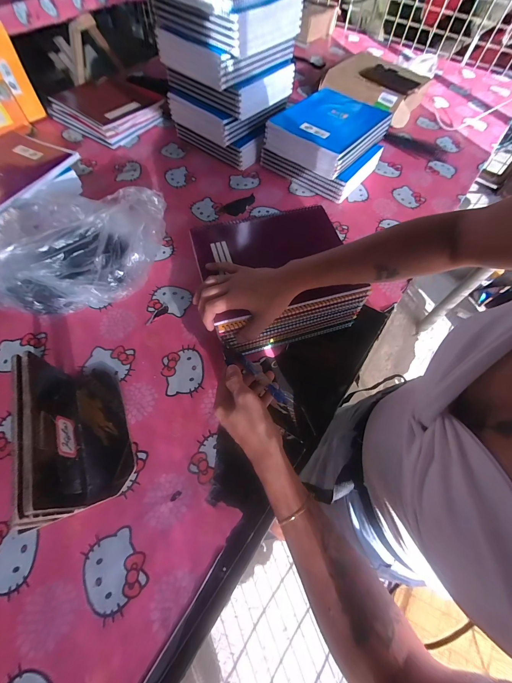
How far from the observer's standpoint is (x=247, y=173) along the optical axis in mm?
771

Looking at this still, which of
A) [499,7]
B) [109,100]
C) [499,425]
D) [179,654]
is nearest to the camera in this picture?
[499,425]

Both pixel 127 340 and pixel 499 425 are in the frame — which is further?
pixel 127 340

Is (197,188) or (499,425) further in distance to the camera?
(197,188)

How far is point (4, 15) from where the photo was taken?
140.9 centimetres

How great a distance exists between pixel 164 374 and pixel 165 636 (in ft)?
1.104

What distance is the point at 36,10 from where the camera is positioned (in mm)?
1461

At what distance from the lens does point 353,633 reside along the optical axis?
24.1 centimetres

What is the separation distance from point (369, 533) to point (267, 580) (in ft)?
3.107

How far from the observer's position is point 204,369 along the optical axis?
49.3 centimetres

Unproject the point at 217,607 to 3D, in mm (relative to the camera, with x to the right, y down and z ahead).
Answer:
(-49, 339, 355)

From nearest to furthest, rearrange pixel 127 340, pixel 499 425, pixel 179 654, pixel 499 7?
pixel 499 425, pixel 179 654, pixel 127 340, pixel 499 7

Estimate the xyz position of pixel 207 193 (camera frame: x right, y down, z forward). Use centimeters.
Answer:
(-12.6, -38.4, 72.2)

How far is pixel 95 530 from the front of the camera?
37.9 centimetres

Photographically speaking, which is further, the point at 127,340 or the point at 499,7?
the point at 499,7

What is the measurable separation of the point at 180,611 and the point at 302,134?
0.894 meters

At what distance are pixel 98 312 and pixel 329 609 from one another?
0.562 m

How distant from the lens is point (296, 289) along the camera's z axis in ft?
1.265

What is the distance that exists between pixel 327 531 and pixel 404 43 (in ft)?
6.692

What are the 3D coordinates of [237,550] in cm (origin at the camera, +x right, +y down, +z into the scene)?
(-2.5, 28.2, 37.4)

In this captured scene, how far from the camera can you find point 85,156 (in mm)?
786

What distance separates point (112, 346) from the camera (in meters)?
0.509

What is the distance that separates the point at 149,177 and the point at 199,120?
19.5 centimetres
